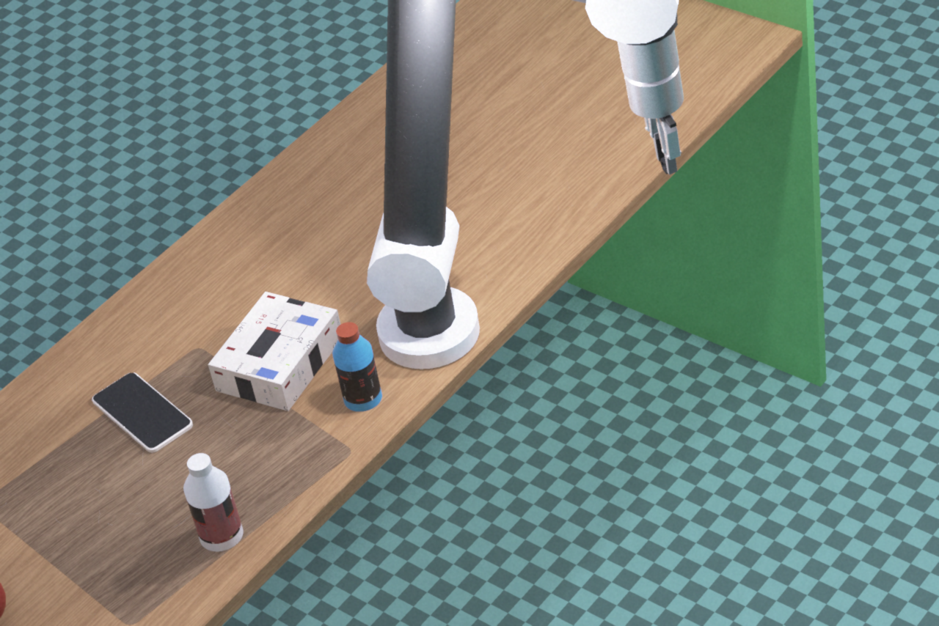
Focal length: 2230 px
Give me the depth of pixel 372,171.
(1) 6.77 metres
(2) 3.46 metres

2

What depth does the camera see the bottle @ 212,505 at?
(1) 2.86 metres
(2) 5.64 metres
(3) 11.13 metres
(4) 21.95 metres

1

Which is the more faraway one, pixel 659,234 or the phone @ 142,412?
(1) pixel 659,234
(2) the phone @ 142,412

1

